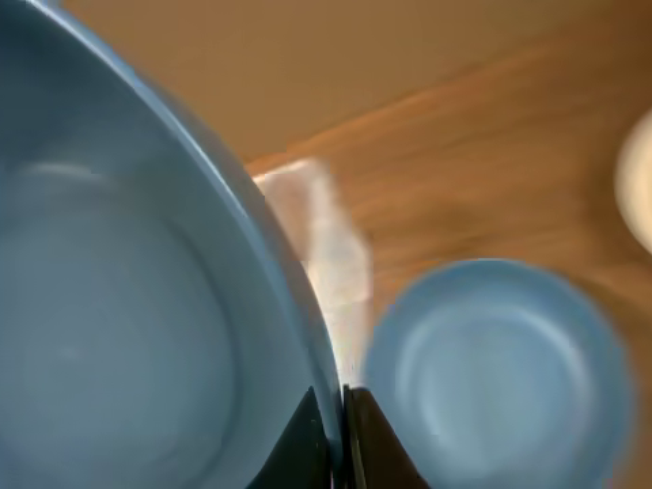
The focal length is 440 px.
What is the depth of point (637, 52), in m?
0.441
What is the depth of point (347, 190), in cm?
53.7
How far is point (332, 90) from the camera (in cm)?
54.4
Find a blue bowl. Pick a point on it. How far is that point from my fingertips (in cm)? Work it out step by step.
Where the fingertips would meet: at (346, 404), depth ~ 9.5 cm
Blue bowl: at (497, 382), depth ~ 37.1 cm
Forward = object depth - fingertip depth = 37.1 - 9.5 = 27.6 cm
Right of the fingertips ~ 12.7 cm
Down from the fingertips ~ 8.3 cm
Straight-line distance = sqrt(forward**2 + right**2 + down**2) = sqrt(27.6**2 + 12.7**2 + 8.3**2) = 31.5 cm
